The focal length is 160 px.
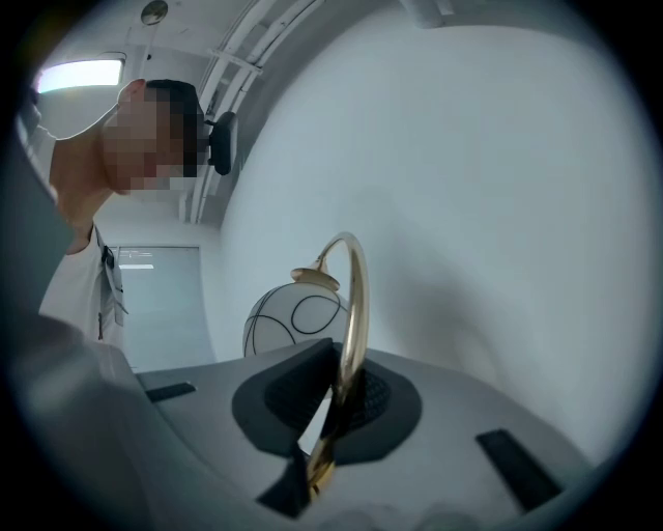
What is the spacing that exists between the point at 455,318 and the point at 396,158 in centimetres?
43.2

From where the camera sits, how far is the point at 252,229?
1.094 metres

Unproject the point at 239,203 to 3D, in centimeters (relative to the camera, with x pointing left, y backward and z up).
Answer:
(93.3, -138.8, 60.3)

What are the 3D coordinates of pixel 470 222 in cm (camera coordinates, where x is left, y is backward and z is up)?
(-29.1, -26.0, 8.6)

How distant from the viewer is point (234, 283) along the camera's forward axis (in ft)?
4.841

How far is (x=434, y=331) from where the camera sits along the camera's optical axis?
12.19 inches

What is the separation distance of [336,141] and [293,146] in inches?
13.53

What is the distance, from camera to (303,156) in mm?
659

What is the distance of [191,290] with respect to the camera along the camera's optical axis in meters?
1.685

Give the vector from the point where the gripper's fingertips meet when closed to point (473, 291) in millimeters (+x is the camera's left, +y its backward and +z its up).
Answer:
(-301, -150, -6)

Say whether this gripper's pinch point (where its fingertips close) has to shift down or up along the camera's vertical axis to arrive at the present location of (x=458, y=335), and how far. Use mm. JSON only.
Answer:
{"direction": "down", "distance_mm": 106}

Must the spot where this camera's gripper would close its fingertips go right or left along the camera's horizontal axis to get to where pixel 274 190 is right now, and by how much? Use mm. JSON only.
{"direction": "left", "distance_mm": 339}

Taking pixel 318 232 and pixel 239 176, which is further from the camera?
pixel 239 176

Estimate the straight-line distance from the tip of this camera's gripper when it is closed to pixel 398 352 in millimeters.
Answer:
367

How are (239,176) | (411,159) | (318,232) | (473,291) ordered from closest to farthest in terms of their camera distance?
(473,291), (411,159), (318,232), (239,176)

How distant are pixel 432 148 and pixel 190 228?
2.943 metres

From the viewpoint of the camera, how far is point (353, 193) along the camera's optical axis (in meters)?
0.469

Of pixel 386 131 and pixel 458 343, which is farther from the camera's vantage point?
pixel 386 131

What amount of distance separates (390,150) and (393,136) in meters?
0.051

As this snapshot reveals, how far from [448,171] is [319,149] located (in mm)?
516

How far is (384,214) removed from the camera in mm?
400

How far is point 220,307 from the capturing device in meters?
1.831

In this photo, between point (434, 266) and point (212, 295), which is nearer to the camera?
point (434, 266)

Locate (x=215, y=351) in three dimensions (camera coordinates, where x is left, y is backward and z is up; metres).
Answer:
(1.491, -1.579, -1.121)

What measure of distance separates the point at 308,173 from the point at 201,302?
2.182 metres

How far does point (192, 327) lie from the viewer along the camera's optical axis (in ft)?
5.045

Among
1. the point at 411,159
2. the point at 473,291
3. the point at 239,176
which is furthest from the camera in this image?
the point at 239,176
